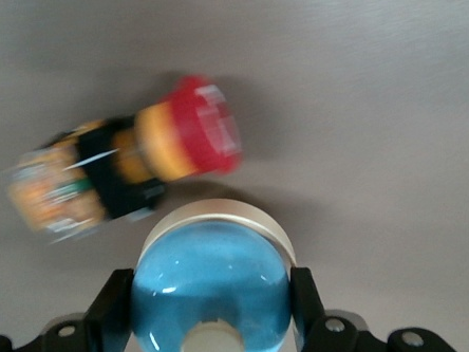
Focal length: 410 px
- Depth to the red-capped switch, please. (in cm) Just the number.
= 14.5
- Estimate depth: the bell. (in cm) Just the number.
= 12.8
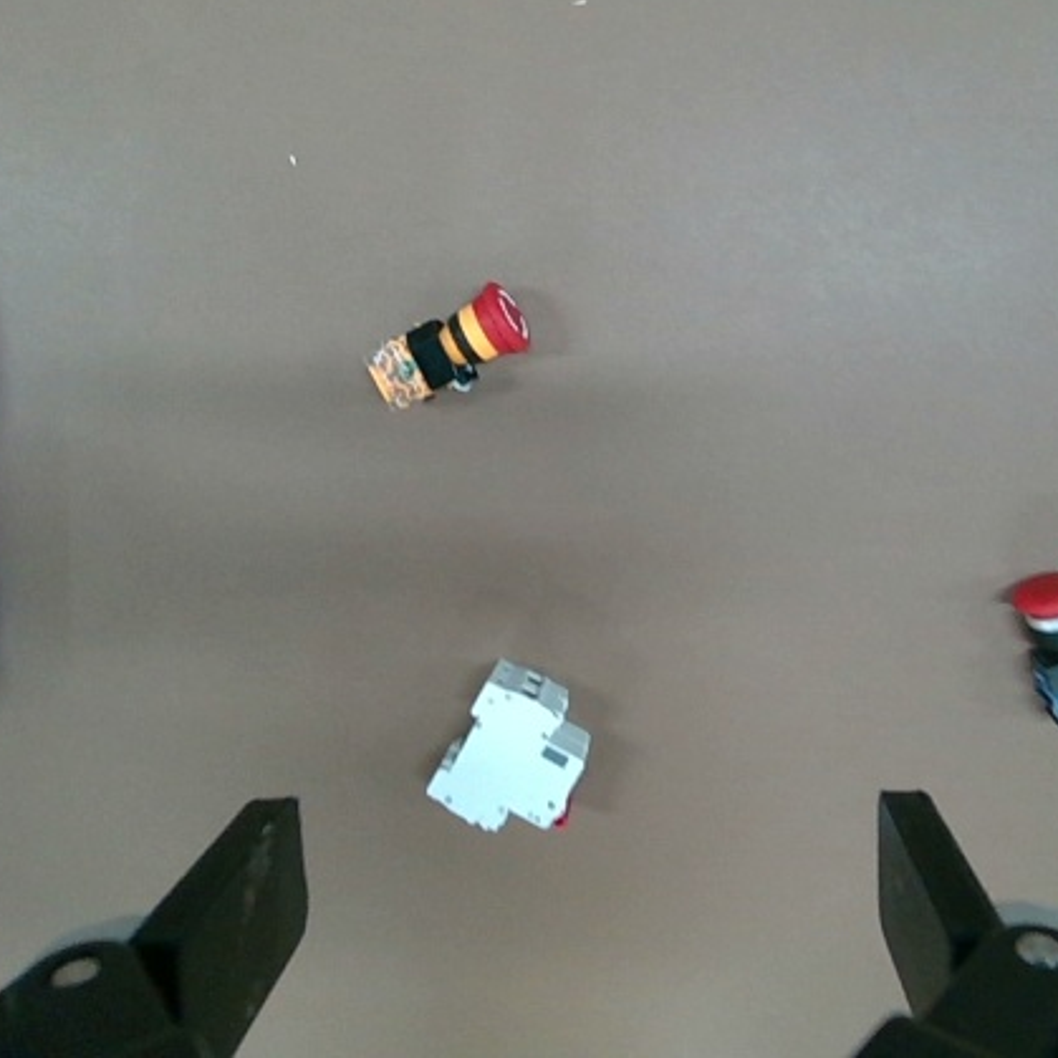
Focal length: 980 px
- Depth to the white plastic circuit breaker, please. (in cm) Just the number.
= 51.0
